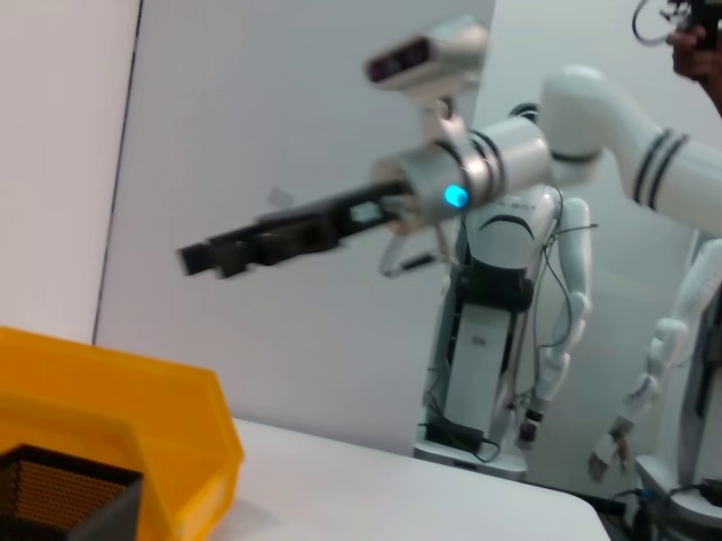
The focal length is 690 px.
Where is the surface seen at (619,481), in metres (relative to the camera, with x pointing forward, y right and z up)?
(2.859, 1.097, -0.862)

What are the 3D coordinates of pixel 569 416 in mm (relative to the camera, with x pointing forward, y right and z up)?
(2869, 893, -596)

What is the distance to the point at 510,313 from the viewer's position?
250.1 cm

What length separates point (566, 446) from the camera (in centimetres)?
288.4

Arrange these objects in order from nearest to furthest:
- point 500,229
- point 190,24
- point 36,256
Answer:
point 36,256, point 190,24, point 500,229

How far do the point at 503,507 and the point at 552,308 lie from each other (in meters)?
1.925

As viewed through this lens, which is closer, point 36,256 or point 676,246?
point 36,256

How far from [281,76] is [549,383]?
70.08 inches

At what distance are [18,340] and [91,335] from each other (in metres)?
0.294

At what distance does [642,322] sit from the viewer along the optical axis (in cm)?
281.0

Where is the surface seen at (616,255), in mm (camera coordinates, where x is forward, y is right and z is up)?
(2794, 1061, 72)

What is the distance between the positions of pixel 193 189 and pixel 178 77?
0.429ft

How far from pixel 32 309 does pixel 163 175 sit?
8.37 inches

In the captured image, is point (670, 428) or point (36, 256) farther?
point (670, 428)

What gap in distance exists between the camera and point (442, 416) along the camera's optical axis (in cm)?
257.9

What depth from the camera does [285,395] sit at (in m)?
0.814

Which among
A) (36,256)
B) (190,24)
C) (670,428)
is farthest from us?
(670,428)

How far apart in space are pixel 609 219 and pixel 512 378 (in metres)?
0.781

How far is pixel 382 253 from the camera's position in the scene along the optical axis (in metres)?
0.793

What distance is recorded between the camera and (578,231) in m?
2.303

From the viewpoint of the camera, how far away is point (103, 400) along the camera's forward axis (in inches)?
20.98

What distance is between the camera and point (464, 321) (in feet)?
8.322

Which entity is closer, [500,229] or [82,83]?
[82,83]
